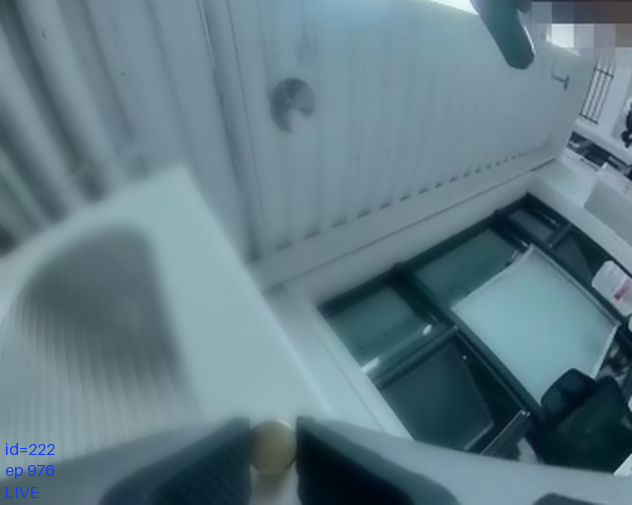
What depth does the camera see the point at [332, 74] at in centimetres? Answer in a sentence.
From where the picture was taken, the point at [332, 74] is about 139 centimetres away.
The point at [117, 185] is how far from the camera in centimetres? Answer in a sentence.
The depth of the point at [117, 185] is 75 centimetres.
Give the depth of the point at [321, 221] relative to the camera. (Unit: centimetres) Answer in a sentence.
The point at [321, 221] sits 203 centimetres from the camera.
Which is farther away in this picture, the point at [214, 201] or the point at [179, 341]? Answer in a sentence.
Of the pair the point at [214, 201] and the point at [179, 341], the one farther out is the point at [214, 201].
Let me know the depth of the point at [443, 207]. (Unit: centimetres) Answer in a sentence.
Looking through the camera, the point at [443, 207] is about 249 centimetres away.
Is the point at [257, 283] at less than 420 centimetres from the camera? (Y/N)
Y
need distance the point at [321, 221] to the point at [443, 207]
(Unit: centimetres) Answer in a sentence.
From the point at [321, 221] to the point at [443, 207] it is 123 centimetres.
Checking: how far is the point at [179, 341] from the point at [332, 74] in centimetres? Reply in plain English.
Straight-line distance, the point at [179, 341] to the point at [332, 74]: 162 centimetres.
